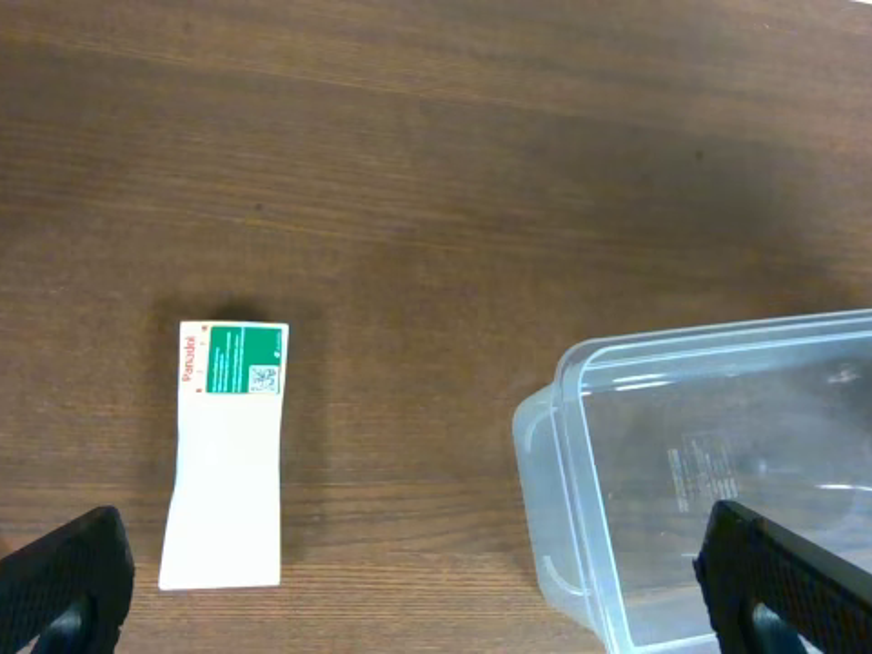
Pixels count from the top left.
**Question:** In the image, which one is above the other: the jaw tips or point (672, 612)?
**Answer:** the jaw tips

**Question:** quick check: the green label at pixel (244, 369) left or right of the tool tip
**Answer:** left

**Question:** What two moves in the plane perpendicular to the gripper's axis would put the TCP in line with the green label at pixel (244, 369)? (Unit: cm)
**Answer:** left: 8.3 cm, down: 6.8 cm

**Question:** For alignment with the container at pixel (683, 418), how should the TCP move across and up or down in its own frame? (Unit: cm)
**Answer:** right: 15.5 cm, down: 12.7 cm

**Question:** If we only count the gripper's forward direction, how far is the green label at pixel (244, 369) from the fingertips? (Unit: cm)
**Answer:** 17.1 cm

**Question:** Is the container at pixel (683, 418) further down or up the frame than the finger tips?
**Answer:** up

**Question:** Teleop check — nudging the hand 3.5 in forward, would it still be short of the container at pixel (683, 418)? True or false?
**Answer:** true

